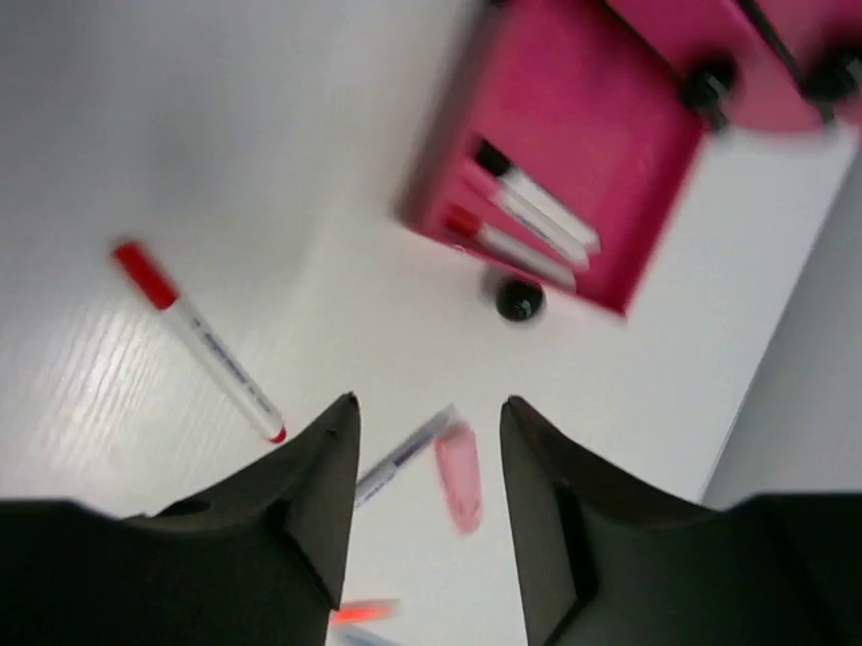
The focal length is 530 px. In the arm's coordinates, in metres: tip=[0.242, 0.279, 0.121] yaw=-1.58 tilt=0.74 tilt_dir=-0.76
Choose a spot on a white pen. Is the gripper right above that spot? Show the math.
White pen: at (175, 308)
Where the gripper would land: (281, 293)
Gap right in the picture ≈ -0.048 m
Gap up in the picture ≈ 0.000 m
Picture right, in the arm's axes = (cos(yaw), sin(yaw)) = (cos(-1.58), sin(-1.58)) = (-0.009, -1.000)
Picture up, in the arm's axes = (-sin(yaw), cos(yaw)) = (1.000, -0.009)
Move = gap right × picture right + gap up × picture up = -0.048 × (-0.009, -1.000) + 0.000 × (1.000, -0.009) = (0.000, 0.048) m
New position = tip + move = (0.242, 0.279) + (0.000, 0.048) = (0.242, 0.327) m
Length of the move = √(0.000² + 0.048²) = 0.048 m
Lined up (within 0.02 m)? 0.048 ≥ 0.02, so no
